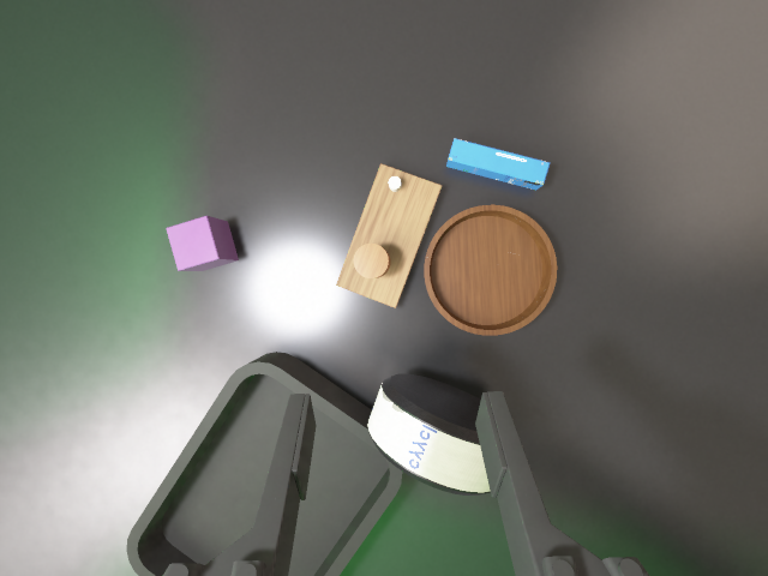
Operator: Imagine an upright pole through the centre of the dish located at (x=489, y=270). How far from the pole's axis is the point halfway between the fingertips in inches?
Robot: approx. 2.9 inches
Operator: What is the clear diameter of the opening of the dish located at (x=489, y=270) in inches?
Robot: approx. 3.1 inches
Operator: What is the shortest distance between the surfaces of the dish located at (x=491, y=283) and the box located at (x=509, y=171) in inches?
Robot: approx. 0.8 inches
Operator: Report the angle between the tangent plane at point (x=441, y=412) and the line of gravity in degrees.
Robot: approx. 1°
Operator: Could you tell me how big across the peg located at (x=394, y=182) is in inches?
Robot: approx. 0.3 inches
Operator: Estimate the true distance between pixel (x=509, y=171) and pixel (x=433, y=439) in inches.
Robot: approx. 6.8 inches
